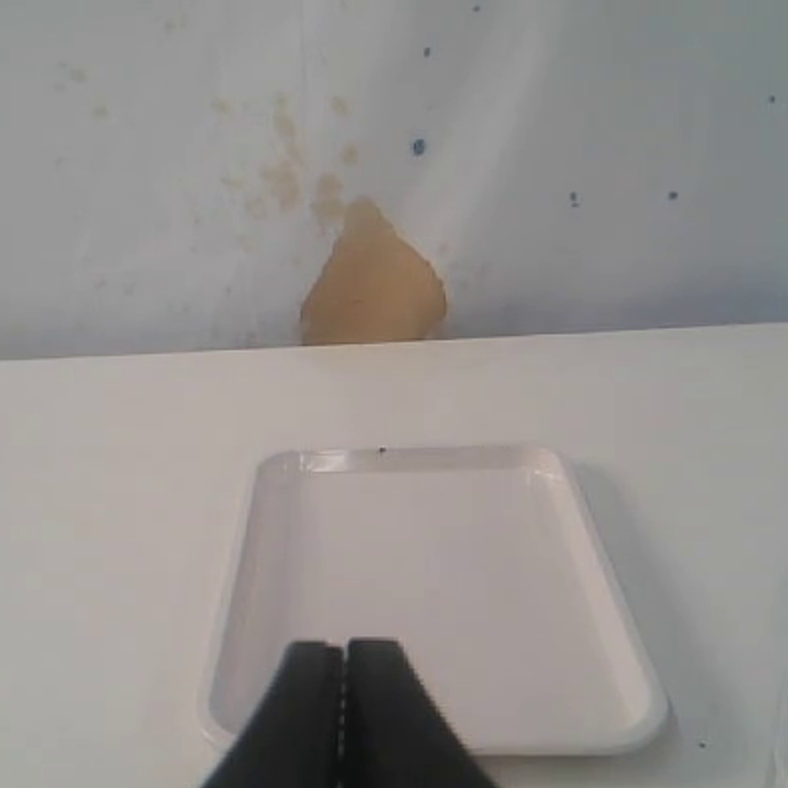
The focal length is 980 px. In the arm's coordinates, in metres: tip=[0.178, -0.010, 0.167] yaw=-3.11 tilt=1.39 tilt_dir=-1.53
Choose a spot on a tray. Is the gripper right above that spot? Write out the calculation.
Tray: at (454, 552)
Going straight down, the gripper lands: below the picture
Error right in the picture ~ 0.053 m
Error up in the picture ~ 0.294 m
Picture right, in the arm's axes = (cos(yaw), sin(yaw)) = (cos(-3.11), sin(-3.11)) = (-1.000, -0.032)
Picture up, in the arm's axes = (-sin(yaw), cos(yaw)) = (0.032, -1.000)
Move = error right * picture right + error up * picture up = 0.053 * (-1.000, -0.032) + 0.294 * (0.032, -1.000) = (-0.044, -0.296) m
New position = tip + move = (0.178, -0.010) + (-0.044, -0.296) = (0.134, -0.306) m
Distance to move = sqrt((-0.044)**2 + (-0.296)**2) = 0.299 m
Lined up (within 0.02 m)? 0.299 >= 0.02, so no
